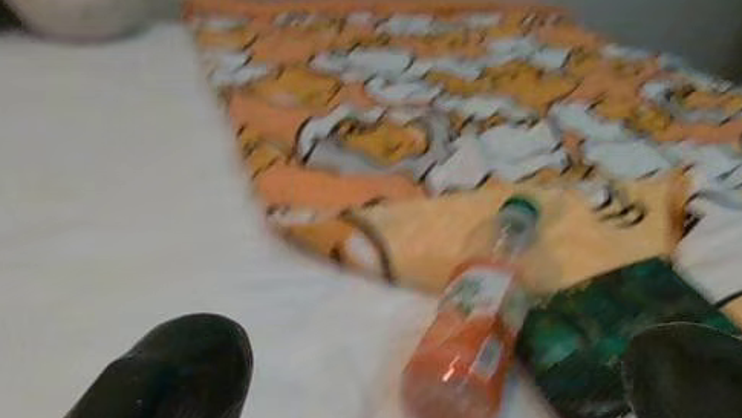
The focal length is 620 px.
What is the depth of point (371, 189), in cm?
55.1
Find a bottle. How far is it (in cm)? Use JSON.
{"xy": [455, 372], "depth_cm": 31.4}
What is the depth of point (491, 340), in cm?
32.8
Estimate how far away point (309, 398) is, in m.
0.357
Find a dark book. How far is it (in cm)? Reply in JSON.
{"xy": [577, 333], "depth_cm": 38.3}
